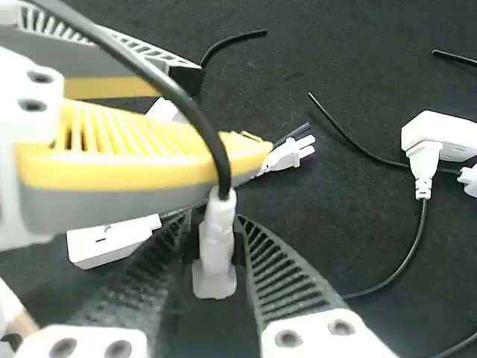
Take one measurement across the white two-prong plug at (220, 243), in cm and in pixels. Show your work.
Physical size ≈ 1.1 cm
Endpoints: (199, 243), (234, 243)
Apparent size = 234 - 199 = 35 px
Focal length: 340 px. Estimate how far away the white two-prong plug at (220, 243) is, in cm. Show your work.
Depth = focal length * physical size / apparent size = 340 * 1.1 / 35 = 10.7 cm
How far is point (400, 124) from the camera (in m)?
0.268
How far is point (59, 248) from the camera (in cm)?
22.0
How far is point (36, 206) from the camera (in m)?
0.065
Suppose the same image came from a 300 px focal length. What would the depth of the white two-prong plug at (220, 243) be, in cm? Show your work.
Depth = focal length * physical size / apparent size = 300 * 1.1 / 35 = 9.4 cm
